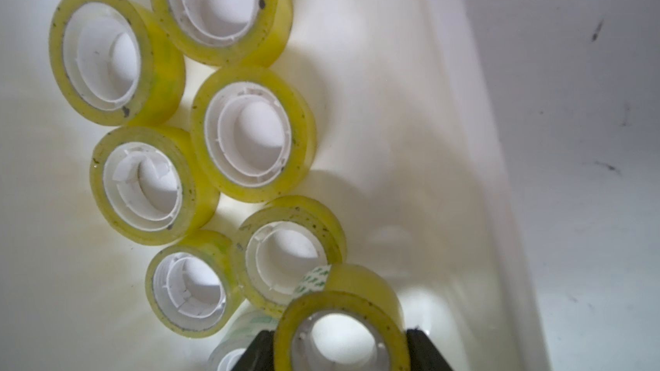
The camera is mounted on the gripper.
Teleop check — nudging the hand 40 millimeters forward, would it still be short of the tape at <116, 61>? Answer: Yep
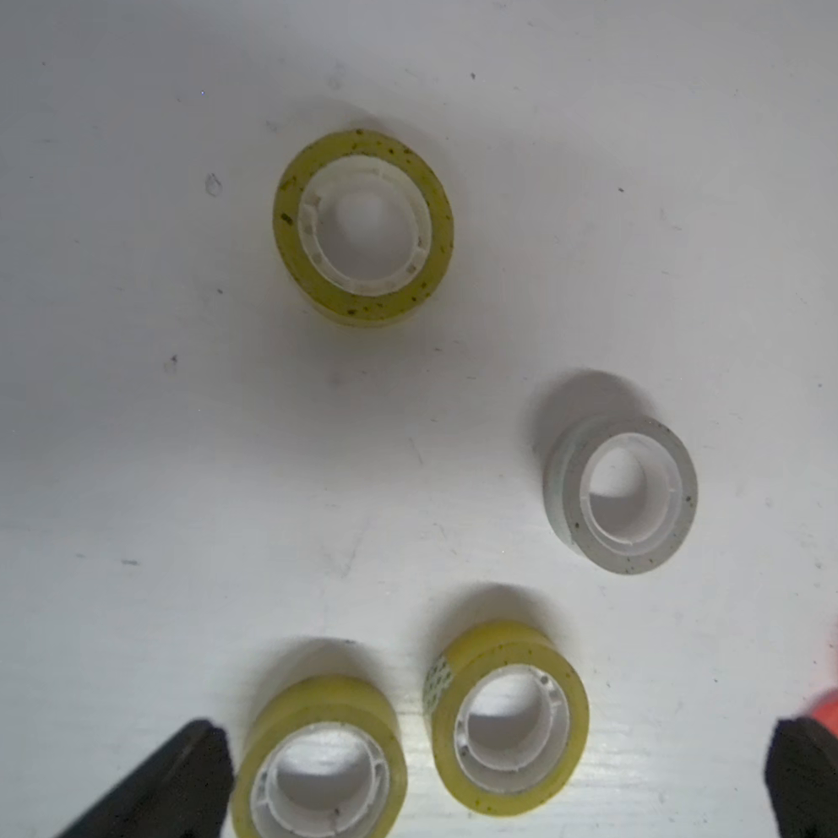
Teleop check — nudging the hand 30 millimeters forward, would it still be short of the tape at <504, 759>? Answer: Yep
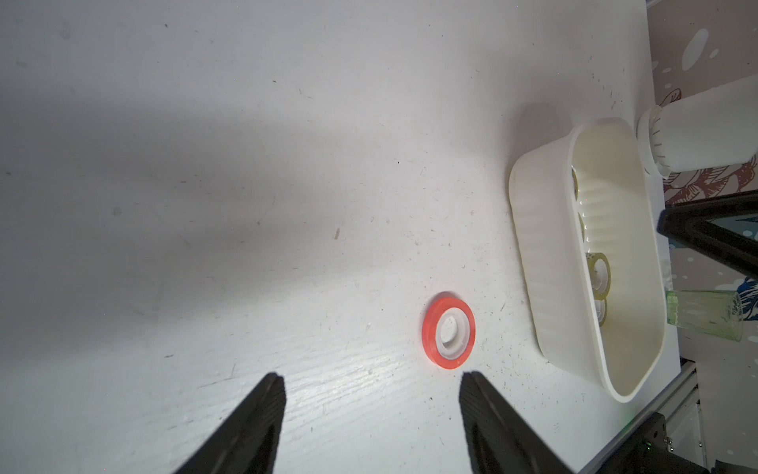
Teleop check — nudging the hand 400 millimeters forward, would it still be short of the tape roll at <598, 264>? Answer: Nope
